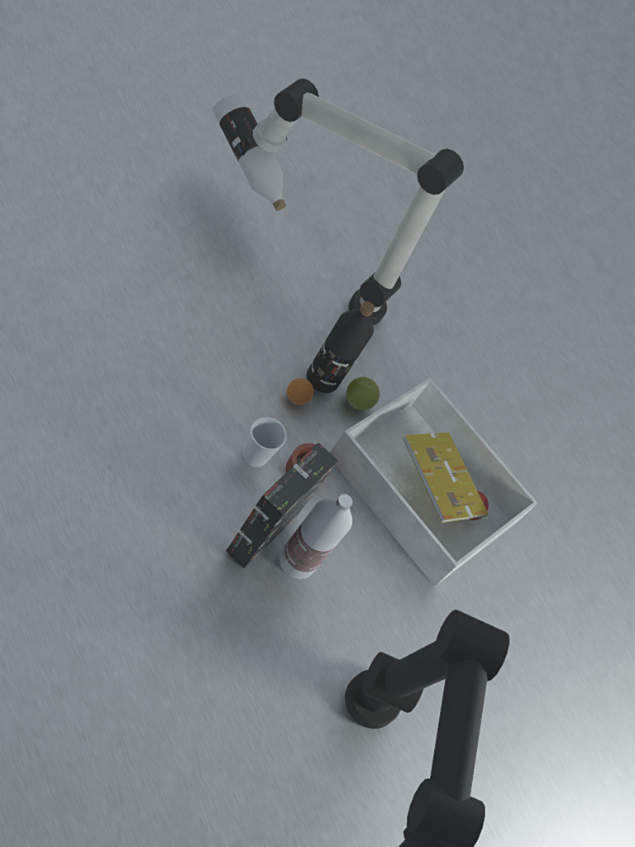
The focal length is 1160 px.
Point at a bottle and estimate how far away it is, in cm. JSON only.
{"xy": [317, 537], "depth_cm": 241.3}
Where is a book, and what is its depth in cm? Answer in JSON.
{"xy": [445, 476], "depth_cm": 271.5}
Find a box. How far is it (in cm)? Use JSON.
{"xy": [281, 504], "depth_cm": 232.9}
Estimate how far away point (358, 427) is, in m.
2.701
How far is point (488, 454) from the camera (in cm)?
279.7
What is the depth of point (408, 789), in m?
2.421
